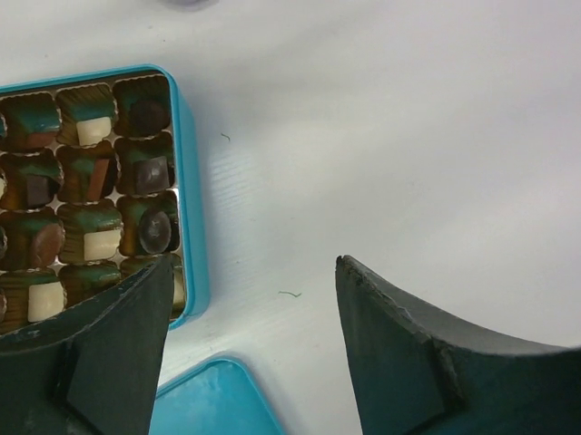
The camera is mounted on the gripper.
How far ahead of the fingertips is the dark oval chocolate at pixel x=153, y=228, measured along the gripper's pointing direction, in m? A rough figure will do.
0.09 m
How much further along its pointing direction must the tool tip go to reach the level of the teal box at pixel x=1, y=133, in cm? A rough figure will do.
16 cm
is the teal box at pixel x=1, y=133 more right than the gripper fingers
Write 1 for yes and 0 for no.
0
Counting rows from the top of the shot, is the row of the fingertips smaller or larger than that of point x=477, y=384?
smaller
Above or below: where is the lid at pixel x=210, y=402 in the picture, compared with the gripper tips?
below
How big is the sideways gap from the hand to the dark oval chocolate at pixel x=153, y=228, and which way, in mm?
left: 72 mm
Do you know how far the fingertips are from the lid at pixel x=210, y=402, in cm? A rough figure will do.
18 cm
